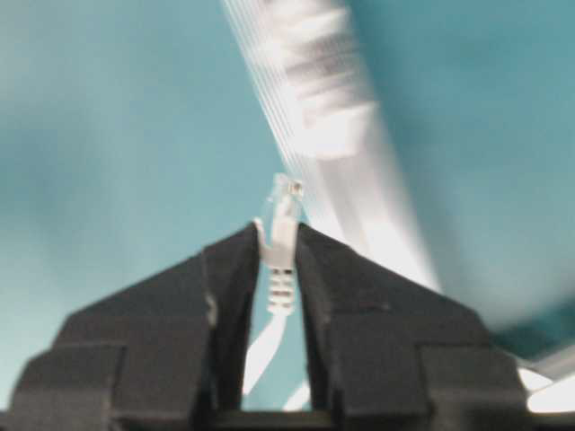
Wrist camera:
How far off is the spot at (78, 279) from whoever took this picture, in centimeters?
24.9
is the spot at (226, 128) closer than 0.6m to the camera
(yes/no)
Yes.
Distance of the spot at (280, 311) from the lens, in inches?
6.4
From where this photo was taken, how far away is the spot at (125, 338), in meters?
0.078
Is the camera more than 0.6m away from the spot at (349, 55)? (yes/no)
No.
